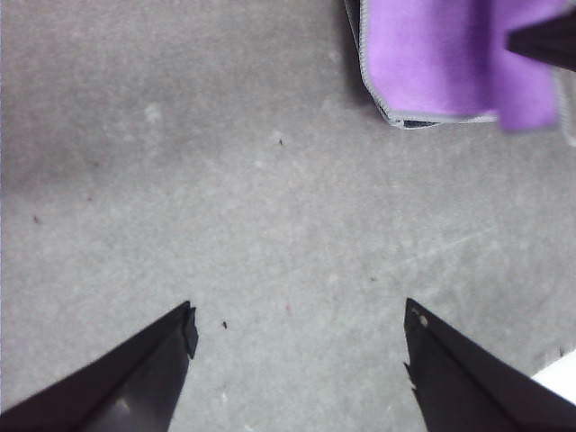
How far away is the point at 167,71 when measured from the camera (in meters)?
0.245

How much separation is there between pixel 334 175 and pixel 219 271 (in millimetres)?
104

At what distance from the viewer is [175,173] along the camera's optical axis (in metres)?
0.251

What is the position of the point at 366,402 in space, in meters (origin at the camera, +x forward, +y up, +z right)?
(0.312, -0.142, 0.051)

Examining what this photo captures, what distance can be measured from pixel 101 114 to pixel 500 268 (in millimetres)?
325

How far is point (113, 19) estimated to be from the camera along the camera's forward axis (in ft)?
0.765

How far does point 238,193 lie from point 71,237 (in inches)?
3.88

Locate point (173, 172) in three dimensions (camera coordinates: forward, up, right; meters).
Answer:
(0.250, 0.026, -0.077)

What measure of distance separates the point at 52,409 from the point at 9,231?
0.189 m

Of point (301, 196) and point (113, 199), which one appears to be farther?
point (301, 196)

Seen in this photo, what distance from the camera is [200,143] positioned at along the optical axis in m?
0.255

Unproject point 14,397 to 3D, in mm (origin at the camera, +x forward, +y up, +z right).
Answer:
(227, -102, -159)

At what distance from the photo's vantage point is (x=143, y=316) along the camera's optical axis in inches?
9.84

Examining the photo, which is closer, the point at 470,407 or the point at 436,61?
the point at 470,407

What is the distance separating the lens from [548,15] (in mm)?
212

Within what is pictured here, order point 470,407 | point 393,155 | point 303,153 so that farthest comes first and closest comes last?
point 393,155, point 303,153, point 470,407

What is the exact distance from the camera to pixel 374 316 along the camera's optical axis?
0.310 metres

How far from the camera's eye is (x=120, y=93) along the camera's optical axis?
23.7 cm

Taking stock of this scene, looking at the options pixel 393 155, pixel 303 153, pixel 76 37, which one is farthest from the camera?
pixel 393 155

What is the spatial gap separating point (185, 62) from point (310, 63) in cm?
8.2

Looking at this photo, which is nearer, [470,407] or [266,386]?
[470,407]

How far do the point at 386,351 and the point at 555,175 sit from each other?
0.726 ft

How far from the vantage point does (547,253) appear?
1.219ft
